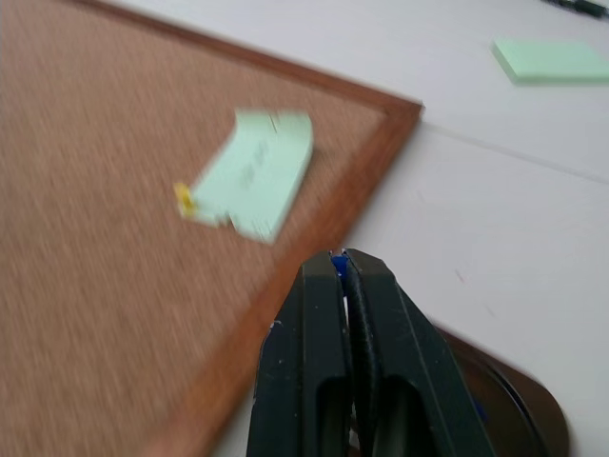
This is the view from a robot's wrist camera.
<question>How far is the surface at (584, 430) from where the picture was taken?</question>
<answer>About 14.0 cm from the camera.</answer>
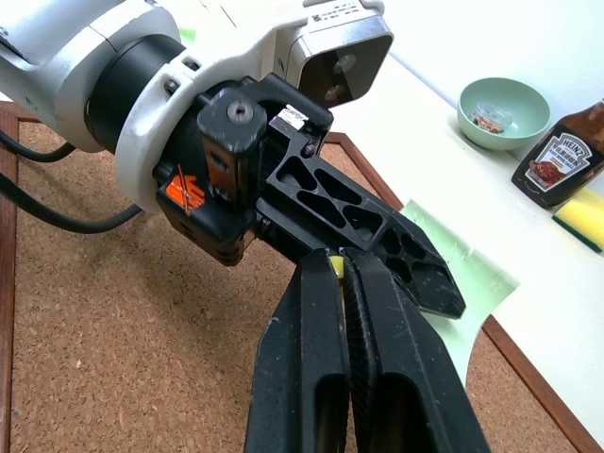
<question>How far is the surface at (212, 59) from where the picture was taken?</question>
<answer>About 11.0 cm from the camera.</answer>
